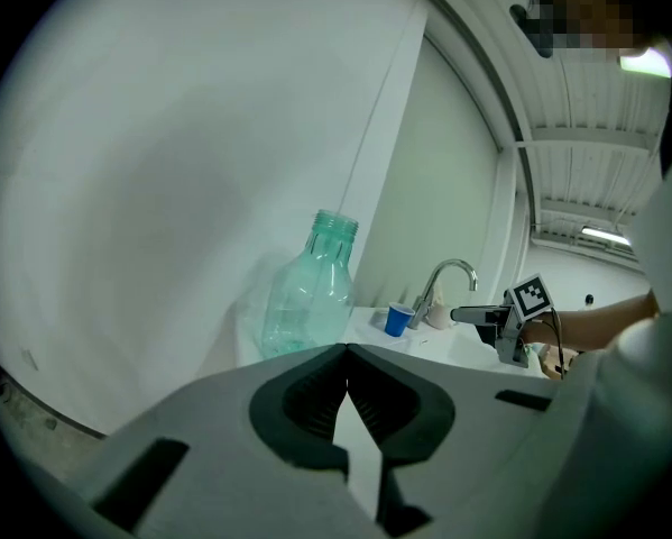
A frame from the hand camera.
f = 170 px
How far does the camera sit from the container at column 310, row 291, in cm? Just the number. 21.2
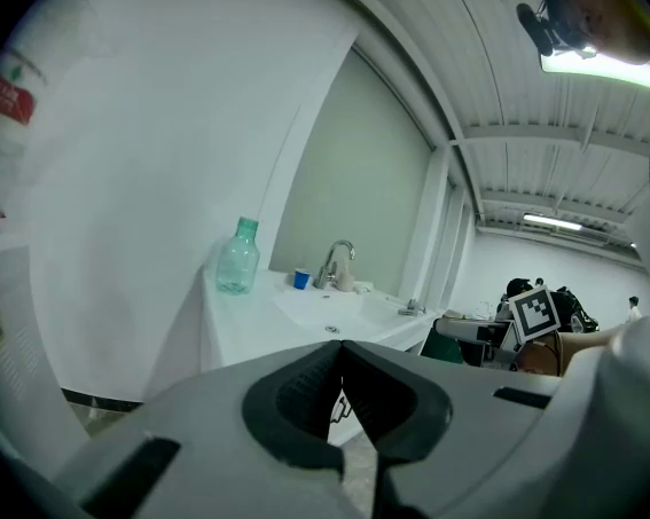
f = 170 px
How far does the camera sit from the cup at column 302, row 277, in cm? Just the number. 73.3
